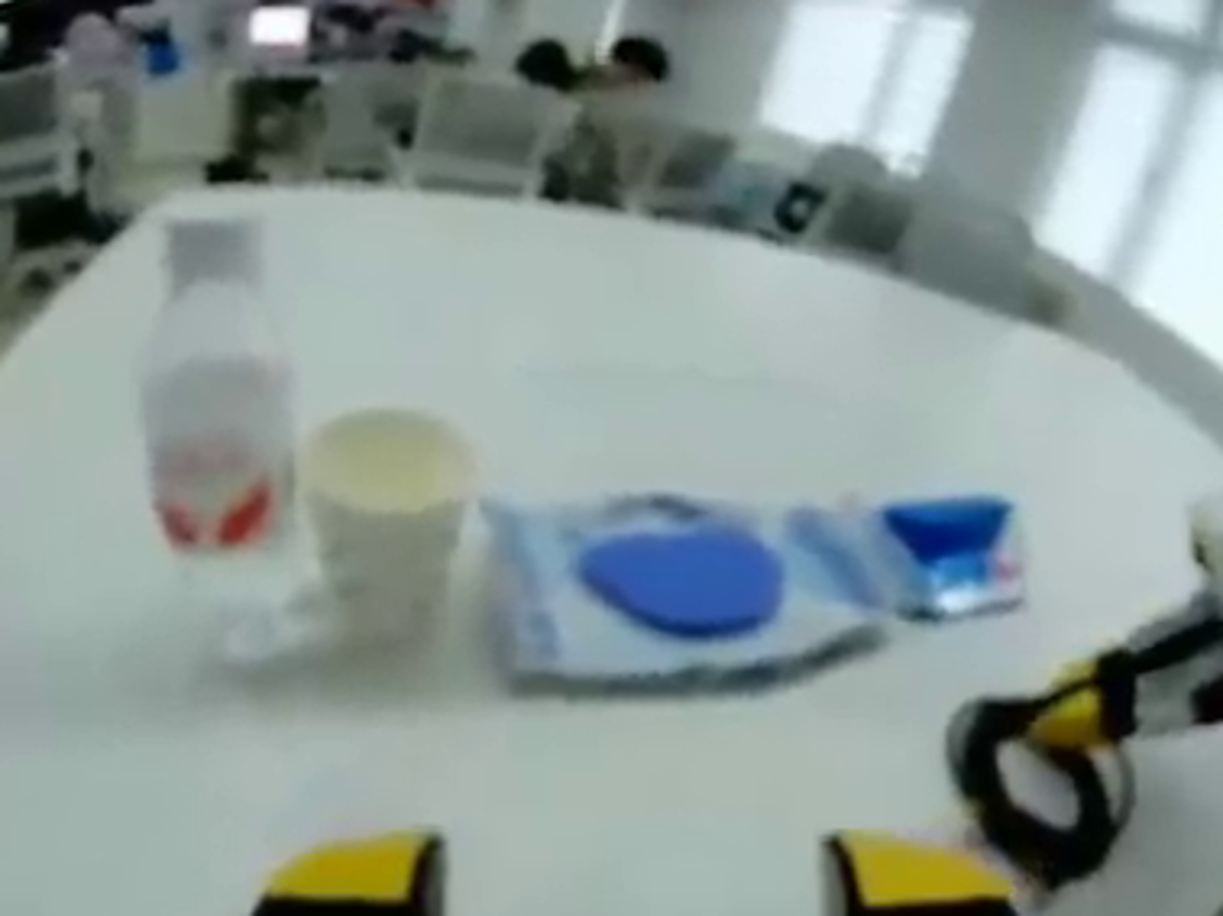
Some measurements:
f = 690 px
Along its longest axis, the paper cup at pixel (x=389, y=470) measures 9.1cm.
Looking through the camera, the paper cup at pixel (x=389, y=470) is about 24.5cm away.
